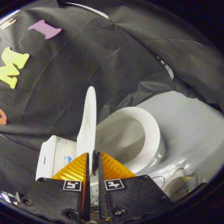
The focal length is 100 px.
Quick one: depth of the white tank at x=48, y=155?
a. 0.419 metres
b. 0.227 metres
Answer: a.
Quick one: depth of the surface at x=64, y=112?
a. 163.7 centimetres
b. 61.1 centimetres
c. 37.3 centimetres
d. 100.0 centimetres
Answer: d.
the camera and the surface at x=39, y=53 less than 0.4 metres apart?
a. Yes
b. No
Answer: b.
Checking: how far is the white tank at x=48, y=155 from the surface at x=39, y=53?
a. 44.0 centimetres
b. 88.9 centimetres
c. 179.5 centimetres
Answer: b.
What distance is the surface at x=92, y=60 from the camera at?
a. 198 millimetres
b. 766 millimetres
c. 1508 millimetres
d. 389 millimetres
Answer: b.
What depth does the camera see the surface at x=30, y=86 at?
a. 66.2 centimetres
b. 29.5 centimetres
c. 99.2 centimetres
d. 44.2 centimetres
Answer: a.
